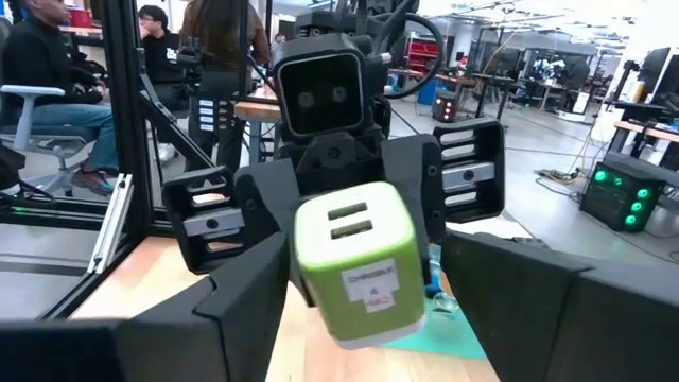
Camera-to-cube at (355, 270) range?
0.09 metres

From the camera, how far is point (282, 258)?
0.10 metres

What's the depth to point (560, 72)?
4.88 metres

